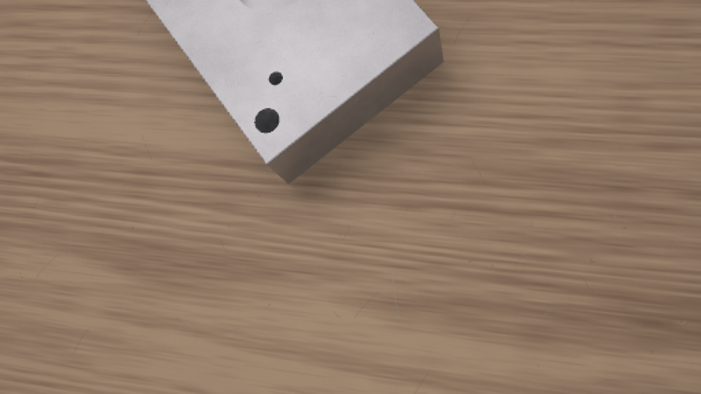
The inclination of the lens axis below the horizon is 70 degrees.
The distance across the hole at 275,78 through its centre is 8 millimeters.
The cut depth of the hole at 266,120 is 20 millimeters.
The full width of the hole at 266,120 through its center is 14 millimeters.
